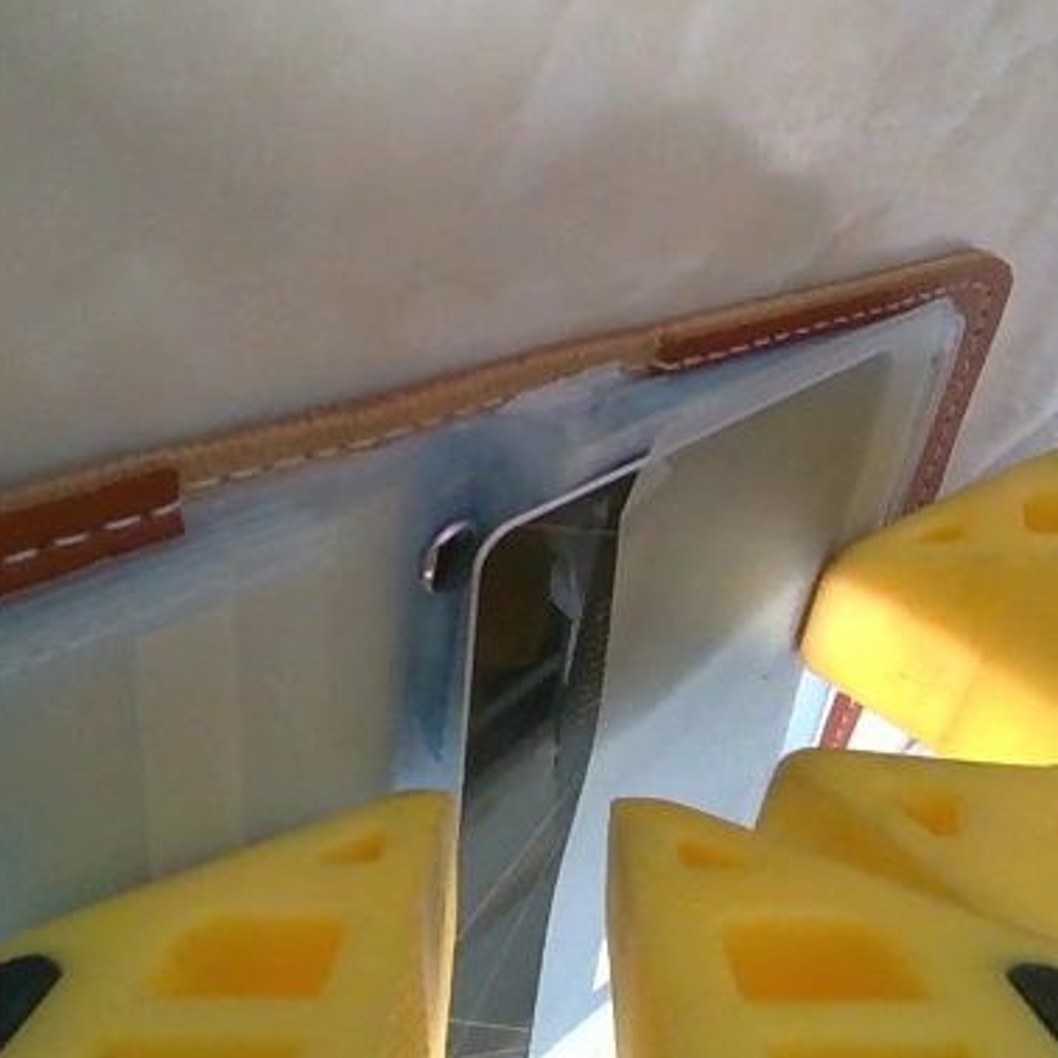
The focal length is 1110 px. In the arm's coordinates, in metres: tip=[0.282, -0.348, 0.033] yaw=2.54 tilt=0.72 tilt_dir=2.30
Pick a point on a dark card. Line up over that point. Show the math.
Dark card: at (549, 689)
Where the gripper would land: (475, 788)
Gap right in the image ≈ 0.008 m
Gap up in the image ≈ 0.006 m
Image right, in the arm's axes = (cos(yaw), sin(yaw)) = (cos(2.54), sin(2.54)) = (-0.824, 0.566)
Image up, in the arm's axes = (-sin(yaw), cos(yaw)) = (-0.566, -0.824)
Move = gap right × image right + gap up × image up = 0.008 × (-0.824, 0.566) + 0.006 × (-0.566, -0.824) = (-0.010, 0.000) m
Goal = tip + move = (0.282, -0.348) + (-0.010, 0.000) = (0.272, -0.348) m
Distance to move = √((-0.010)² + 0.000²) = 0.010 m
Lined up to begin with (within 0.02 m)? 0.010 < 0.02, so yes
